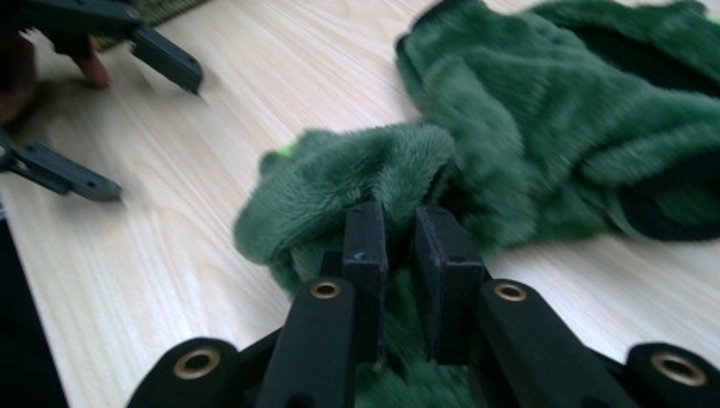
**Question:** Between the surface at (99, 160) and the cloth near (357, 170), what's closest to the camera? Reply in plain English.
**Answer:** The surface at (99, 160) and the cloth near (357, 170) differ in depth, and the closer of them is the cloth near (357, 170).

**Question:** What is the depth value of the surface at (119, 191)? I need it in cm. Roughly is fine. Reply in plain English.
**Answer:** Relative to the camera, the surface at (119, 191) sits at a depth of 19 centimetres.

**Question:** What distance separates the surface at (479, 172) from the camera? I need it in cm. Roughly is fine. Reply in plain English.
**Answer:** Looking through the camera, the surface at (479, 172) is about 13 centimetres away.

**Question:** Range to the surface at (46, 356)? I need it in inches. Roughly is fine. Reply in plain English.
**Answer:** Measured from the camera, the surface at (46, 356) is 10 inches away.

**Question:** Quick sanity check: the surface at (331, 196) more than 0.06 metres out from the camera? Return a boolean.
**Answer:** True

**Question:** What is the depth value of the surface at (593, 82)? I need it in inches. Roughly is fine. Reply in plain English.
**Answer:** The estimated depth of the surface at (593, 82) from the camera is 5 inches.

